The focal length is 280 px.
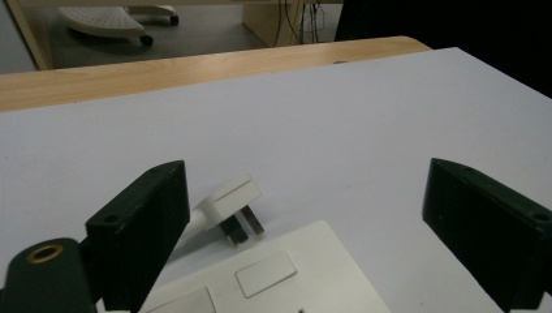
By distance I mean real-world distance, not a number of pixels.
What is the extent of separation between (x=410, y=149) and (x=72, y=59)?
165.5 centimetres

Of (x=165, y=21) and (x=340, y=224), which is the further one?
(x=165, y=21)

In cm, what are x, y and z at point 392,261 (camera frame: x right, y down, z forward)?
(7.7, 7.0, 18.8)

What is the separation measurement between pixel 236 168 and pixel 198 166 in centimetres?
2.9

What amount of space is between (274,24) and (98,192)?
1.694 m

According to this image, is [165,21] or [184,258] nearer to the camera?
[184,258]

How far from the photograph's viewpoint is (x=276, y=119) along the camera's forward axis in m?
0.275

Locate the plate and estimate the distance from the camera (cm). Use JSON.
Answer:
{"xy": [280, 277], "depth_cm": 14.2}

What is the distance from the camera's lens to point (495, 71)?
47.3cm

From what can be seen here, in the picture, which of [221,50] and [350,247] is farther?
[221,50]

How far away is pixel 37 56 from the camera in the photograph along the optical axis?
1094 millimetres

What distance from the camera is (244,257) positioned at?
0.147 m

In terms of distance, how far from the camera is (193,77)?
338 millimetres

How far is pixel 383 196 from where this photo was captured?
0.228 metres

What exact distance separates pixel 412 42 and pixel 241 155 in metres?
0.493

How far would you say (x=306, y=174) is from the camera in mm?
231

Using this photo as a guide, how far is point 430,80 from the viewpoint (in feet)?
1.315

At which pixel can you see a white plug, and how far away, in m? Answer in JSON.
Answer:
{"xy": [228, 202], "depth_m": 0.159}

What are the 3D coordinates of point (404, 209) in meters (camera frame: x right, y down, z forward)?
(0.101, 0.041, 0.222)
